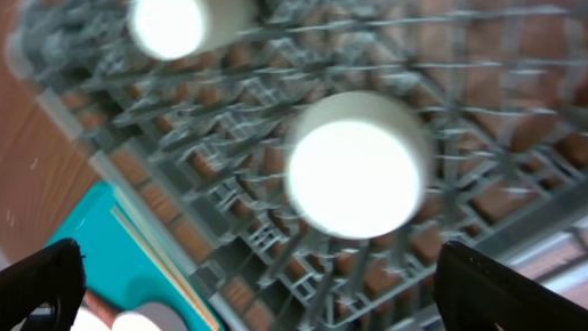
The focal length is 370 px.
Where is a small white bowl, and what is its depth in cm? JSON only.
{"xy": [359, 158], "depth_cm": 25.6}
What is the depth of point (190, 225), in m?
0.394
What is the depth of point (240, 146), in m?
0.408
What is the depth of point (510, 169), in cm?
29.4
